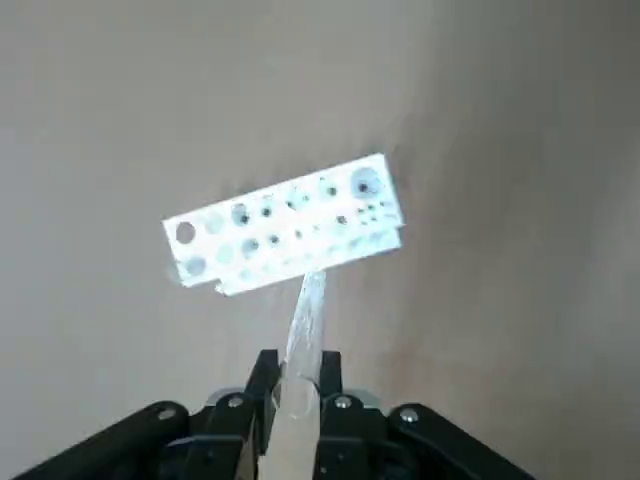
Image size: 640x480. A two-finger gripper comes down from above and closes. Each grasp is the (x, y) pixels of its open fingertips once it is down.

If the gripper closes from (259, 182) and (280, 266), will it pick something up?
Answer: Yes

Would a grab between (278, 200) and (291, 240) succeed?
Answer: No

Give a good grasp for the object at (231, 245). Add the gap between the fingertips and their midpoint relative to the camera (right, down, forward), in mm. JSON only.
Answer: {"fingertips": [[270, 178], [296, 262]], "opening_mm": 90, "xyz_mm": [-39, -25, 398]}

